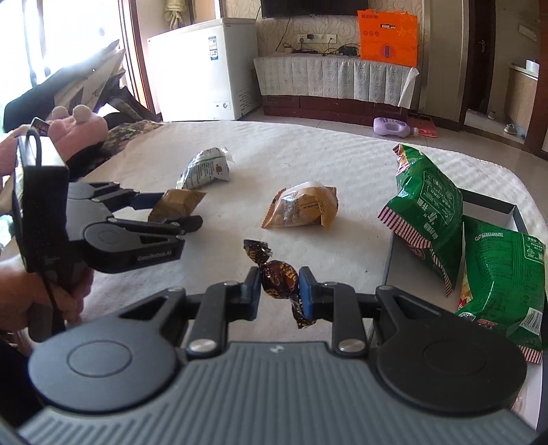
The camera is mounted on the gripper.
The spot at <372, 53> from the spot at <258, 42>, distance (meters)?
About 1.11 m.
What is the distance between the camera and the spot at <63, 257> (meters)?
About 0.13 m.
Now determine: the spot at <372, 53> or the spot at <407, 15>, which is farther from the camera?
The spot at <372, 53>.
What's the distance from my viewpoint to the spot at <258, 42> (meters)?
About 1.97 m.
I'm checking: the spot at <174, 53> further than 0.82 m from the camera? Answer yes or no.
Yes.
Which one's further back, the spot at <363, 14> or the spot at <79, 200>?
The spot at <363, 14>.
